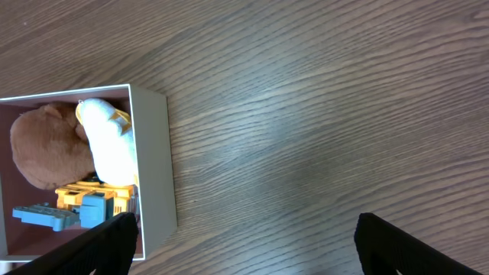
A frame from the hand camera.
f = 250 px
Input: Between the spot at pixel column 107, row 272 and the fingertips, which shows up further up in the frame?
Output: In the frame, the fingertips appear further up.
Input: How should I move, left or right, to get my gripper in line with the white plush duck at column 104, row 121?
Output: Left, I think.
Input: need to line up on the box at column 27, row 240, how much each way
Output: Shift it 28.0 cm left and 18.5 cm down.
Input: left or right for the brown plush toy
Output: I'm going with left.
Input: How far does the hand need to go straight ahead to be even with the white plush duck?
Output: Close to 20.7 cm.
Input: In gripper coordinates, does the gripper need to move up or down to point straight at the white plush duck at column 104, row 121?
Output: You'd move down.
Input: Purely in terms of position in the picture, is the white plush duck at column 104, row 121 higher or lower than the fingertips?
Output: The white plush duck at column 104, row 121 is higher in the picture.
